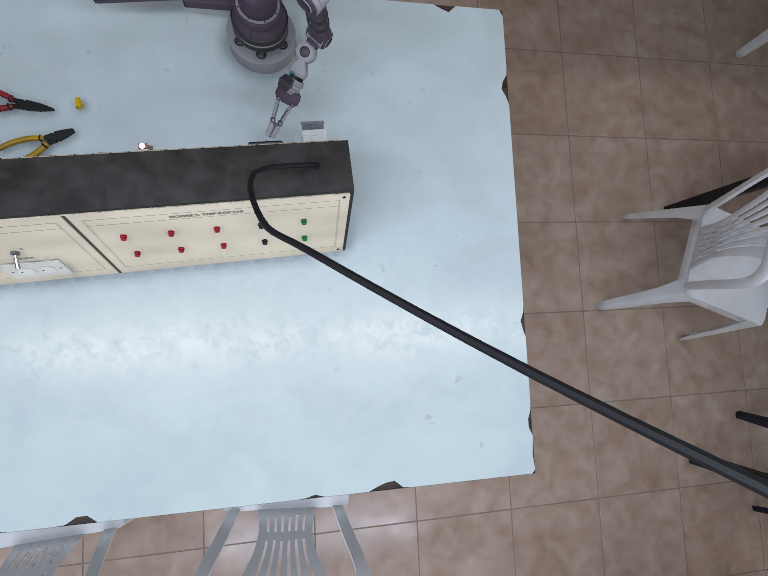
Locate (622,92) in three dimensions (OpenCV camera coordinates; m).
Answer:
(1.182, -0.969, 2.308)

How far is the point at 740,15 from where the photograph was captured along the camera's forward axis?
248.7 centimetres

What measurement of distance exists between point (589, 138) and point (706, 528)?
1915 mm

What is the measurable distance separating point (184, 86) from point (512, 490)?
76.34 inches

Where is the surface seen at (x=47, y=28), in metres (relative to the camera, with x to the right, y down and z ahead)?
(-0.810, -0.625, 1.122)

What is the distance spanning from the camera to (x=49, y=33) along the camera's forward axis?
1122 mm

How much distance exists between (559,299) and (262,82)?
1576mm

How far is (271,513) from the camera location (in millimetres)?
1411

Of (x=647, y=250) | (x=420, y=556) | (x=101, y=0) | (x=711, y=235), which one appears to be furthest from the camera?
(x=647, y=250)

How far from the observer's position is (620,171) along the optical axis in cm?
226.5

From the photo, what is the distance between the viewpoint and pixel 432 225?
4.112 ft

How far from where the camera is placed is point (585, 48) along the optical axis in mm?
2293

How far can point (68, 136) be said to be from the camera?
3.619ft

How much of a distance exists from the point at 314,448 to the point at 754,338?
233.4cm

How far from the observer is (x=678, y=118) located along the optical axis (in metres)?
2.354

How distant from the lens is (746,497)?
2227mm

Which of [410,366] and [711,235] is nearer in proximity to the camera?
[410,366]

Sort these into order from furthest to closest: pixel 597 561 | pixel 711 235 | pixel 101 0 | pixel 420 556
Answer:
1. pixel 597 561
2. pixel 420 556
3. pixel 711 235
4. pixel 101 0

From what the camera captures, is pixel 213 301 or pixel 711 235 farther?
pixel 711 235

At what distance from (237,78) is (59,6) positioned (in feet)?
1.451

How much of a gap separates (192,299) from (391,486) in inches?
26.59

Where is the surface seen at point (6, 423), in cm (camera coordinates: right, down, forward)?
(-83.6, 30.0, 103.1)

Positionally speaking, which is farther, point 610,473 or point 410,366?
point 610,473
